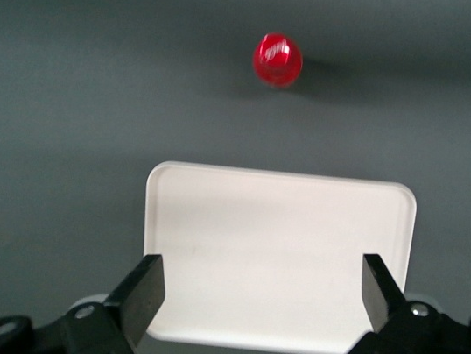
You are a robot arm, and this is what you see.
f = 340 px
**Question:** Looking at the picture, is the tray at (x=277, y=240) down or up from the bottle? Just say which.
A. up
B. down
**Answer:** B

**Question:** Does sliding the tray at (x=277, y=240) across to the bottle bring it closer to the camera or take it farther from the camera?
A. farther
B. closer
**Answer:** B

